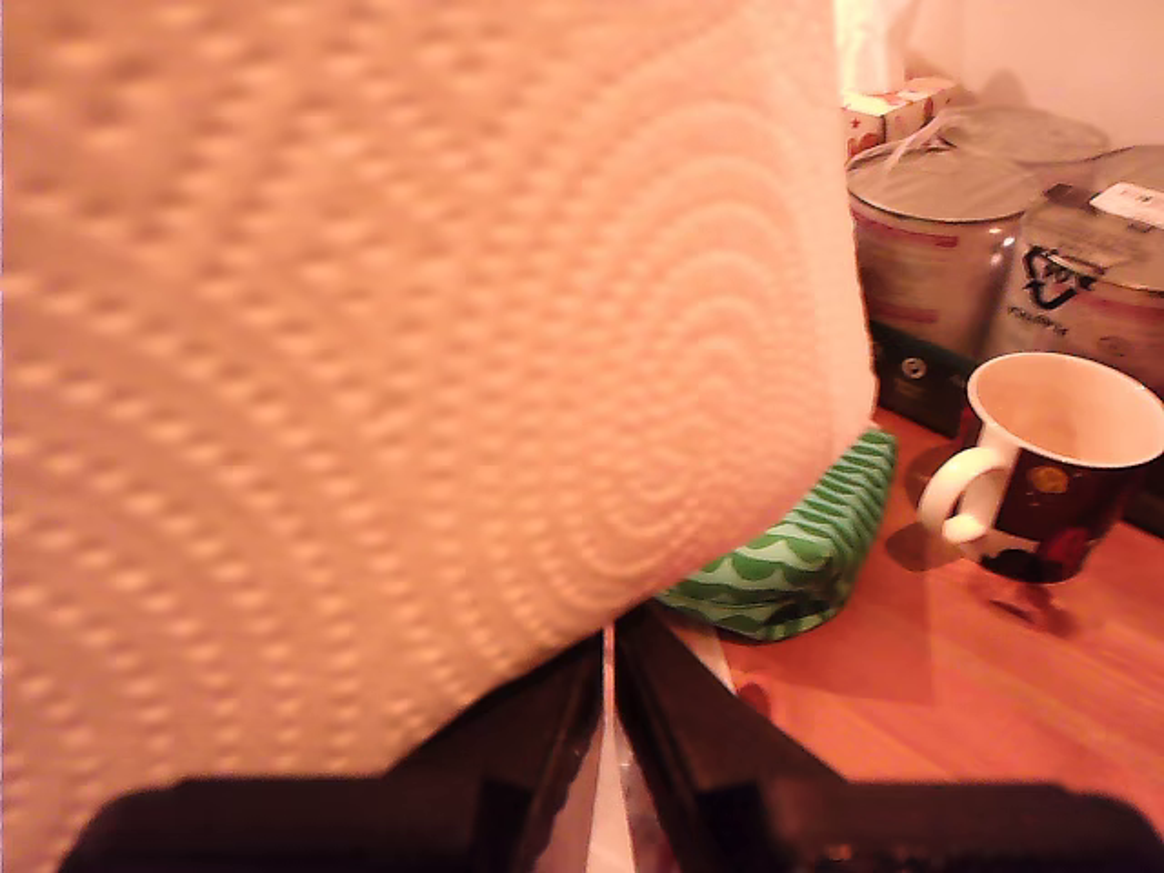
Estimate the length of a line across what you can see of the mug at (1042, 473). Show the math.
Real size ≈ 10.7 cm
Endpoints: (1001, 574), (1088, 360)
Apparent size = √((1088 − 1001)² + (574 − 360)²) = 231 px
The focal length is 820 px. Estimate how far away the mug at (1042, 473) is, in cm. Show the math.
Depth = focal length × real size ÷ apparent size = 820 × 10.7 ÷ 231 = 38.0 cm
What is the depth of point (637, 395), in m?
0.082
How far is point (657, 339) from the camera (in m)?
0.081
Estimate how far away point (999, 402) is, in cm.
38.7
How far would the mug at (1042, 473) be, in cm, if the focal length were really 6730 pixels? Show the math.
Depth = focal length × real size ÷ apparent size = 6730 × 10.7 ÷ 231 = 311.7 cm
